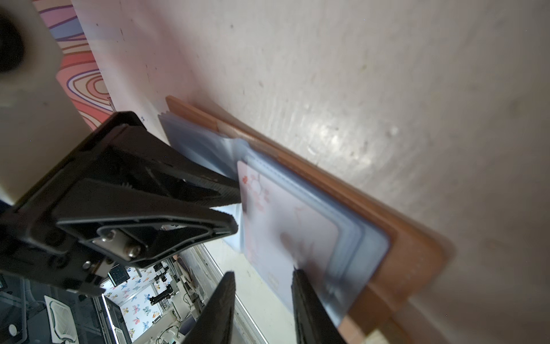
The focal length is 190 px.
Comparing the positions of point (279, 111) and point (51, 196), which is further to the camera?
point (51, 196)

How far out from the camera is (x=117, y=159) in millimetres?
121

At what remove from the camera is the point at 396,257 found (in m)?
0.062

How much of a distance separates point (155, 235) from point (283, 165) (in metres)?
0.102

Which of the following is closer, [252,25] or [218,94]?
[252,25]

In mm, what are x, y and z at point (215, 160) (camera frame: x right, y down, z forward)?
(-32, -7, 122)

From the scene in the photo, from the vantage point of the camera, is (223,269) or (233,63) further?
(223,269)

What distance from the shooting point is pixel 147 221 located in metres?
0.099

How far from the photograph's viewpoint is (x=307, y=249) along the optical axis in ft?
0.294

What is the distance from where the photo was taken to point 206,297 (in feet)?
1.842

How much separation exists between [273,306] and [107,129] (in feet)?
0.591

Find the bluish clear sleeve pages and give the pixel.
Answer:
(366, 238)

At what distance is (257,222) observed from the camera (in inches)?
4.65

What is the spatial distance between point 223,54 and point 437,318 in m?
0.117

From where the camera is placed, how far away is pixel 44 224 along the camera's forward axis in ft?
0.295

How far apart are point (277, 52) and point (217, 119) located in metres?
0.059

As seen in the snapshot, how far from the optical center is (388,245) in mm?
61

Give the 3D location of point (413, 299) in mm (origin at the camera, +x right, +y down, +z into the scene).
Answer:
(50, 40, 64)
